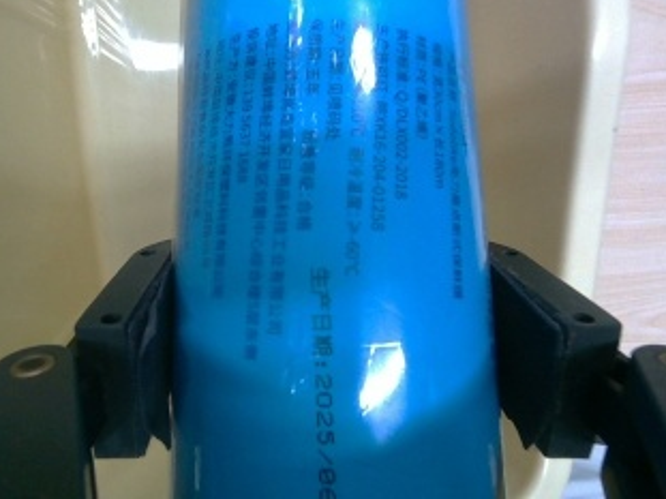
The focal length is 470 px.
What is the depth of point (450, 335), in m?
0.069
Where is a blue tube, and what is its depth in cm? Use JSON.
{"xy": [335, 401], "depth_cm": 6.4}
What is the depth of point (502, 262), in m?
0.086
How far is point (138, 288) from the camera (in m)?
0.078
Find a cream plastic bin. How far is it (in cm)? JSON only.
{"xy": [1, 86], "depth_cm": 15.5}
